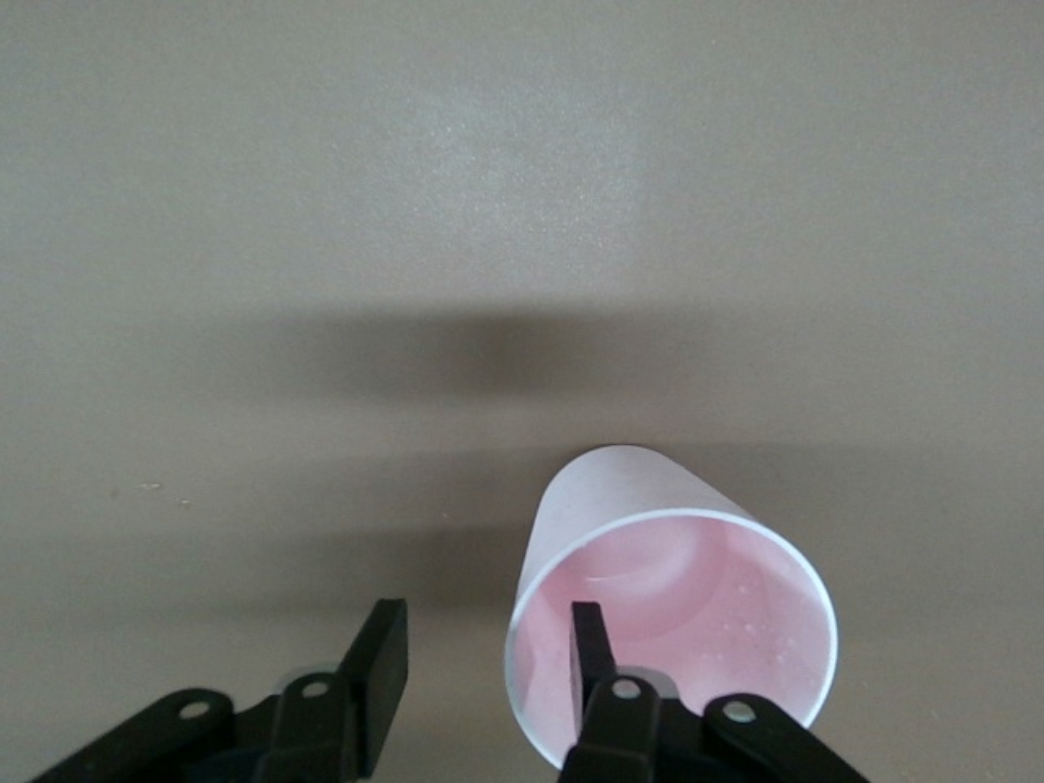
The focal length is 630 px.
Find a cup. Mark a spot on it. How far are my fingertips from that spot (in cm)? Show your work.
Where the fingertips would meet: pixel (487, 637), depth ≈ 16.4 cm
Cup: pixel (712, 602), depth ≈ 19.7 cm
Ahead = object depth − fingertip depth = 19.7 − 16.4 = 3.3 cm
Right of the fingertips ≈ 6.8 cm
Down from the fingertips ≈ 0.2 cm
Straight-line distance = √(ahead² + right² + down²) = √(3.3² + 6.8² + 0.2²) = 7.6 cm
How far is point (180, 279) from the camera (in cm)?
20.0
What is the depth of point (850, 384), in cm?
21.5
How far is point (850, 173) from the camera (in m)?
0.200
